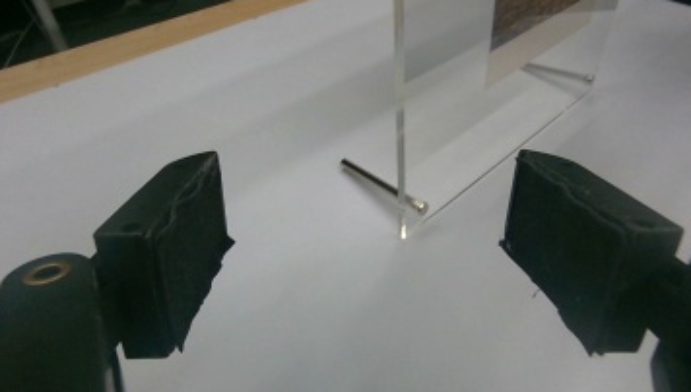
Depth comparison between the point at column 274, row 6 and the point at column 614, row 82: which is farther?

The point at column 274, row 6

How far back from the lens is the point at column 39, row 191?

26 centimetres

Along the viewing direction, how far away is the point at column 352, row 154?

30 centimetres

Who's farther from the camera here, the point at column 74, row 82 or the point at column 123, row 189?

The point at column 74, row 82

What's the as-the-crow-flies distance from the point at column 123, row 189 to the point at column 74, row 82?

15 centimetres

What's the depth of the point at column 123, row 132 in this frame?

31 centimetres

